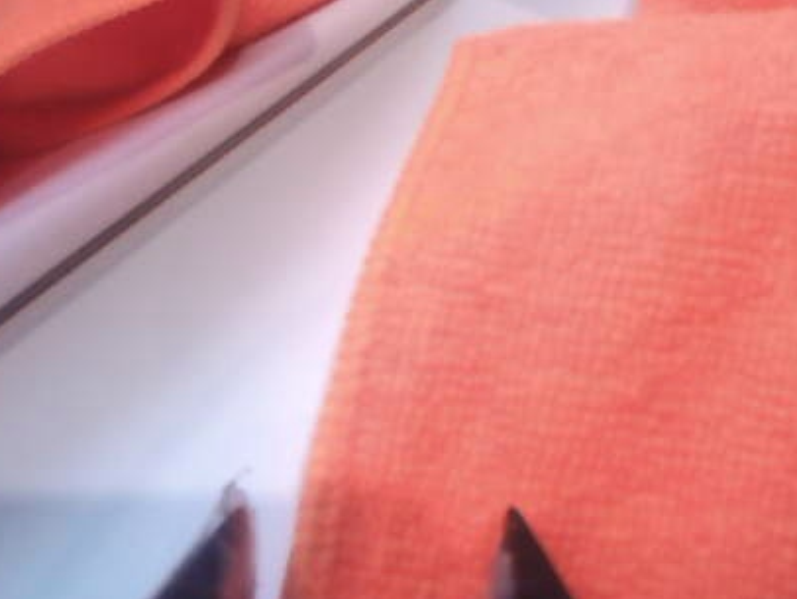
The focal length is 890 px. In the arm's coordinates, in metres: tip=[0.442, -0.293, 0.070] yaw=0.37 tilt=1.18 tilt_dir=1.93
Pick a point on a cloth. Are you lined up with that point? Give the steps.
Cloth: pixel (758, 268)
Spot straight below the gripper: (373, 553)
Offset right in the image ~ 0.044 m
Offset up in the image ~ 0.030 m
Image right, in the arm's axes = (cos(yaw), sin(yaw)) = (cos(0.37), sin(0.37)) = (0.932, 0.362)
Image up, in the arm's axes = (-sin(yaw), cos(yaw)) = (-0.362, 0.932)
Move = offset right * image right + offset up * image up = 0.044 * (0.932, 0.362) + 0.030 * (-0.362, 0.932) = (0.030, 0.044) m
New position = tip + move = (0.442, -0.293) + (0.030, 0.044) = (0.472, -0.249) m
Length of the move = sqrt(0.030**2 + 0.044**2) = 0.053 m
Lined up (within 0.02 m)? 0.053 >= 0.02, so no
